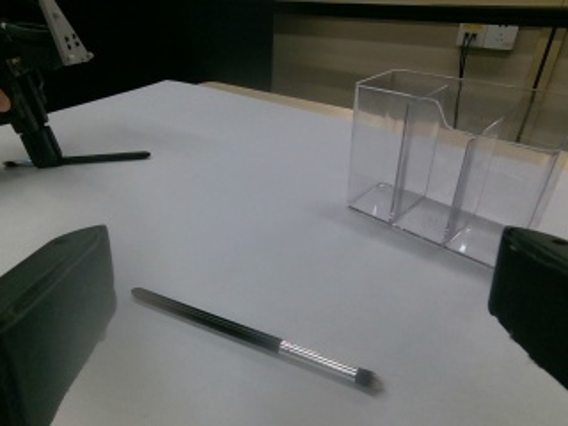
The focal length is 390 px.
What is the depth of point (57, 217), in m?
0.324
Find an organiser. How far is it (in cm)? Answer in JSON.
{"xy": [464, 141], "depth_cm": 22.8}
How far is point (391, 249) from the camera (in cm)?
27.2
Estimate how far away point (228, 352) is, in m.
0.203
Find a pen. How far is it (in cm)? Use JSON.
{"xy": [361, 377], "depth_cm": 18.3}
